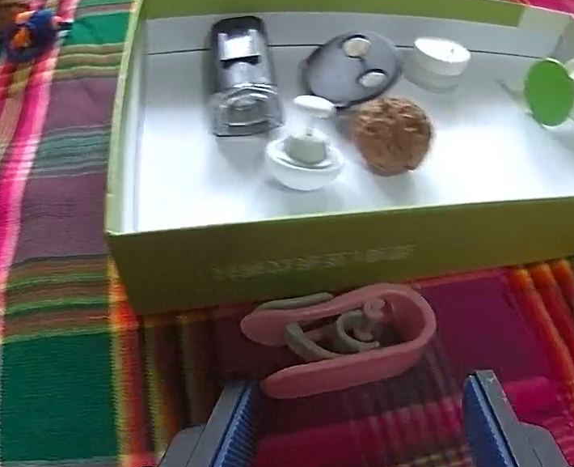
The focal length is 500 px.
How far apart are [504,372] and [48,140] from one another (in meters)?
0.189

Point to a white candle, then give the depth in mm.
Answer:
(441, 63), 209 mm

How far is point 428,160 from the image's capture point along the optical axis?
19.0cm

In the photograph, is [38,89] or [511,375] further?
[38,89]

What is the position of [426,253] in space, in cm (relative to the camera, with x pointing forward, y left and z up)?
(14.0, -4.0, -0.6)

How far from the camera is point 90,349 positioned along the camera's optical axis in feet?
0.436

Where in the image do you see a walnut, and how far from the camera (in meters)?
(392, 134), 0.167 meters

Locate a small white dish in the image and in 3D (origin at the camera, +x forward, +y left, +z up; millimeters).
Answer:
[303,160], at (162, -5, 24)

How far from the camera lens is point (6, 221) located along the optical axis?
0.159 metres

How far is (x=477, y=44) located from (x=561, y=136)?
0.074 metres

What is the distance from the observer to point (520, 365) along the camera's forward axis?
0.448ft

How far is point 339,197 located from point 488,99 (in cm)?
10.9

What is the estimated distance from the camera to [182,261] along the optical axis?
122mm

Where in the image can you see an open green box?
[378,249]

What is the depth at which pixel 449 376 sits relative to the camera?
5.28 inches

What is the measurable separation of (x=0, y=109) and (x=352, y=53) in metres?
0.161

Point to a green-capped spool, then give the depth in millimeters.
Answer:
(556, 91), 201 millimeters

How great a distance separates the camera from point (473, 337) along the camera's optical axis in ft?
0.468

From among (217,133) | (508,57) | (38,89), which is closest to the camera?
(217,133)

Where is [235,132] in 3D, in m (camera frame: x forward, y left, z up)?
(0.189, 0.020, 0.039)

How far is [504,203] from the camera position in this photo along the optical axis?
5.06 inches

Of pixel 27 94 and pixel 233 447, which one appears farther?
pixel 27 94

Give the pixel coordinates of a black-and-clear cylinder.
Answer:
[241, 75]
